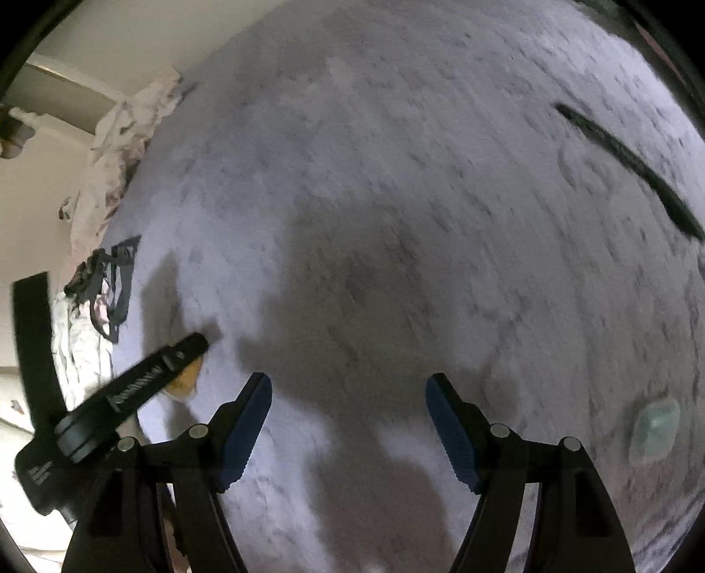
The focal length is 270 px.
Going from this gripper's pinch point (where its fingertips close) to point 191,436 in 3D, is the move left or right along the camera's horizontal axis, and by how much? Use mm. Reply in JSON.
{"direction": "left", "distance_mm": 52}

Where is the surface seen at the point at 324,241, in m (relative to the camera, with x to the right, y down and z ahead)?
(-0.015, -0.040, 0.166)

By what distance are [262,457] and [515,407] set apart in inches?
6.45

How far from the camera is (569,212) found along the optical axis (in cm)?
10.5

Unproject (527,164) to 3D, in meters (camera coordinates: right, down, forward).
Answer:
(0.105, -0.084, 0.118)

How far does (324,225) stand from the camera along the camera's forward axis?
168mm

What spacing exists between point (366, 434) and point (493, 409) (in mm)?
69

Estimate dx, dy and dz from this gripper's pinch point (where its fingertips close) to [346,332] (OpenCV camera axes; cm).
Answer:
(-0.2, -2.2, 2.2)

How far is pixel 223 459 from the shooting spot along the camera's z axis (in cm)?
6.4

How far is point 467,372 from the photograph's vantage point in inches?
4.77

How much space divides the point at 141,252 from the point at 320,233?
30.7cm

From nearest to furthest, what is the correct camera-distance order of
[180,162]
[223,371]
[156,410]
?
[223,371], [156,410], [180,162]

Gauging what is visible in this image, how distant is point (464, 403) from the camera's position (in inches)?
3.45

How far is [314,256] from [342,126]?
0.110 m

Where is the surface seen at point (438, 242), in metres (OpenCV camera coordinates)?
(0.048, -0.034, 0.136)

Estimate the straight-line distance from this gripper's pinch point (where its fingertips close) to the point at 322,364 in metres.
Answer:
0.030

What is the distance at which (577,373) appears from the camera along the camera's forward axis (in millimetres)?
95

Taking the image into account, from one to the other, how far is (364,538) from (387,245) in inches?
7.20

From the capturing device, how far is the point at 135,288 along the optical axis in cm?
29.1

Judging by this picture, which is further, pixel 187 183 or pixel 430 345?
pixel 187 183

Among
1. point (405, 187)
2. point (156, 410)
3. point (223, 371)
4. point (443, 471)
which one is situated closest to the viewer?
point (443, 471)

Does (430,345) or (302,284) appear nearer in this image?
(430,345)

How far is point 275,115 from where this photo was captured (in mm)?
216

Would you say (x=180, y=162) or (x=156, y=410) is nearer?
(x=156, y=410)

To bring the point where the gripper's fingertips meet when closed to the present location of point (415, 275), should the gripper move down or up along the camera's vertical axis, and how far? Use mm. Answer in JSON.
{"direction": "up", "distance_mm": 53}

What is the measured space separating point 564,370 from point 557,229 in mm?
73

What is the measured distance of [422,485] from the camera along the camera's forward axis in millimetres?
119
